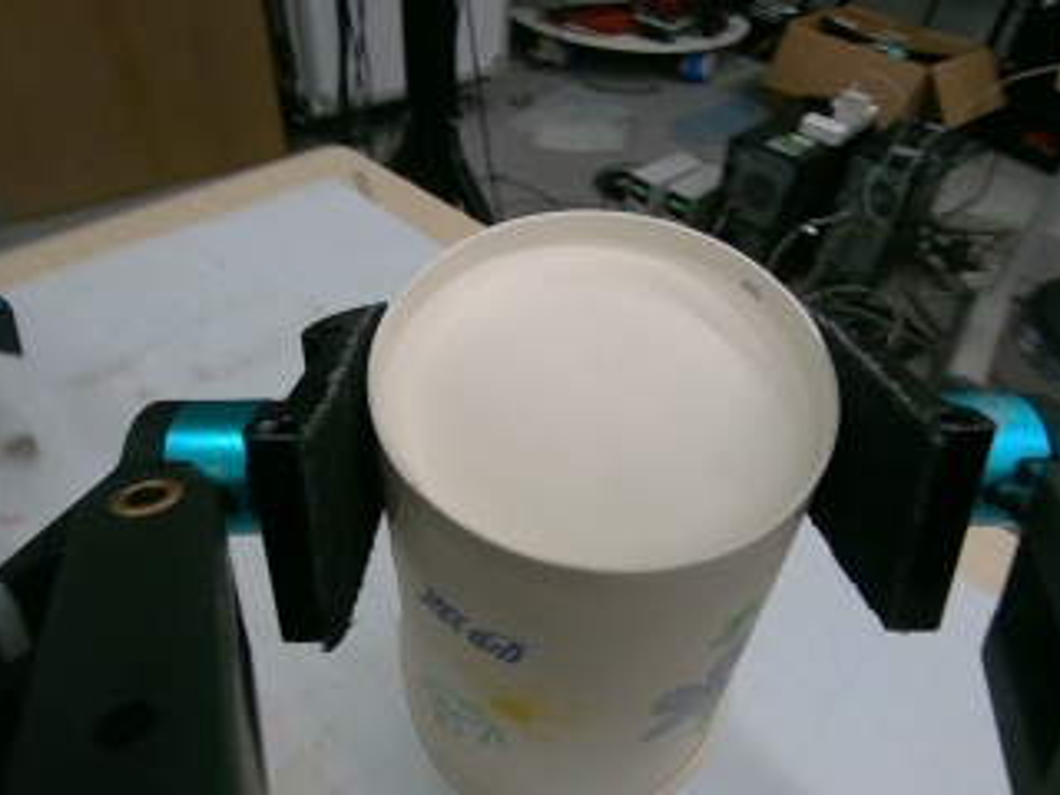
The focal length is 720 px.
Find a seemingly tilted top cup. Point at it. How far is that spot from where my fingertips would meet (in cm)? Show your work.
Where the fingertips would meet: pixel (585, 439), depth ≈ 11.2 cm
Seemingly tilted top cup: pixel (597, 498), depth ≈ 8.0 cm
Forward = object depth - fingertip depth = 8.0 - 11.2 = -3.2 cm
Right of the fingertips ≈ -0.1 cm
Down from the fingertips ≈ 0.5 cm
Straight-line distance = √(forward² + right² + down²) = √((-3.2)² + (-0.1)² + 0.5²) = 3.2 cm
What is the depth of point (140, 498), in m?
0.07
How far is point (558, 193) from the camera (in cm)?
215.1
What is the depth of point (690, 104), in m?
2.74
